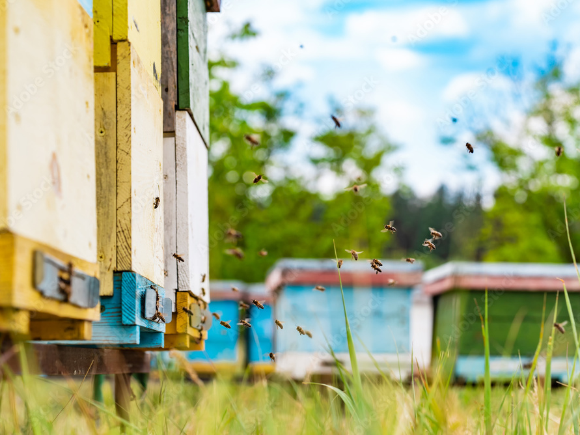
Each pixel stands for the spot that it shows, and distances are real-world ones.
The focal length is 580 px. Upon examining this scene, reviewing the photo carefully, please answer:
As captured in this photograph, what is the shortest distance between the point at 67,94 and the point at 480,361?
20.1 ft

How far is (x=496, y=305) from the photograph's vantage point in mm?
6497

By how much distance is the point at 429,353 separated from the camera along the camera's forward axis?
707 cm

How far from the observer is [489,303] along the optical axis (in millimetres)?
6502

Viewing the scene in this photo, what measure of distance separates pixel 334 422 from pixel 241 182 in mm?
10687

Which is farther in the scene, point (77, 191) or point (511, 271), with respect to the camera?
point (511, 271)

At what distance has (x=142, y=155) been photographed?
1787 millimetres

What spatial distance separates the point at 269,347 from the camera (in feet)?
26.7

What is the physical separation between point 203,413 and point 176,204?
1105mm

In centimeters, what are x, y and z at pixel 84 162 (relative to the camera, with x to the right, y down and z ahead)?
(-49, -13, 138)

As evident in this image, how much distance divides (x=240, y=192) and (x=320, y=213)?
448 cm

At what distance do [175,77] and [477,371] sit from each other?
5338mm

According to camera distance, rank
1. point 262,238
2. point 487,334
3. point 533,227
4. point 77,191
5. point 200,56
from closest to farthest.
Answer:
1. point 77,191
2. point 487,334
3. point 200,56
4. point 262,238
5. point 533,227

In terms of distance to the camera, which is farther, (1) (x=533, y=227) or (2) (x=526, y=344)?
(1) (x=533, y=227)

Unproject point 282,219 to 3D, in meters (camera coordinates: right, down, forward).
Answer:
(-0.18, 0.04, 13.52)

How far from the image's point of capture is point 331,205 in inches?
579

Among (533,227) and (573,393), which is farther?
(533,227)

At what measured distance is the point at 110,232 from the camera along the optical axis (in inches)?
64.2

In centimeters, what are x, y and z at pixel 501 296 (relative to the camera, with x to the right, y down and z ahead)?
(239, 89, 647)

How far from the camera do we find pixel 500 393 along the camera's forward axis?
281cm

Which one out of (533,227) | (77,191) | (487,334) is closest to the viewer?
(77,191)

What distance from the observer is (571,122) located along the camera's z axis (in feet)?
50.9

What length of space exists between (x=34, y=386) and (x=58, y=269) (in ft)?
1.74
